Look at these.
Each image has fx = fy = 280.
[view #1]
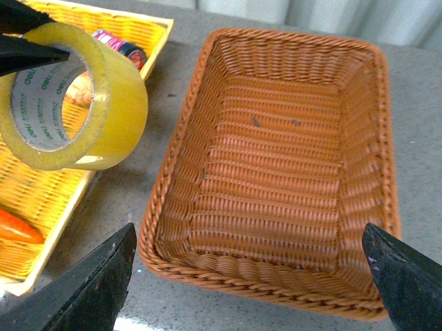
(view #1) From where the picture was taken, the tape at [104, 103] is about 18.8 centimeters away.
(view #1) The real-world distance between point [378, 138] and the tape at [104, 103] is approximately 28.6 centimeters.
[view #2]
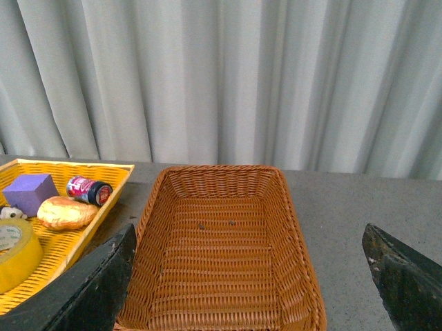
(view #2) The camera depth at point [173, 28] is 53.5 centimeters.
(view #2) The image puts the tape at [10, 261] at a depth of 37.5 centimeters.
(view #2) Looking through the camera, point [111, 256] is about 8.4 centimeters away.
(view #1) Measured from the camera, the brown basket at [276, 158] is 35.4 centimeters away.
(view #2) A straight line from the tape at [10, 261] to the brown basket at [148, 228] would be 18.8 centimeters long.
